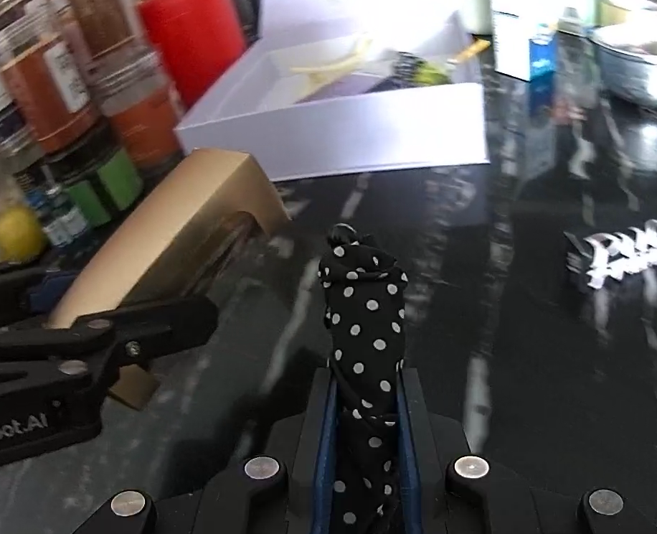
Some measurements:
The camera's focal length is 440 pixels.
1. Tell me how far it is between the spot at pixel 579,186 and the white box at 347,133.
15.7 cm.
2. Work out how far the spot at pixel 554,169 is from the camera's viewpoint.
26.1 cm.
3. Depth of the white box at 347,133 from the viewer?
28.8 cm.
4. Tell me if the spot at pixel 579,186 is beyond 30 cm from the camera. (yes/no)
No.
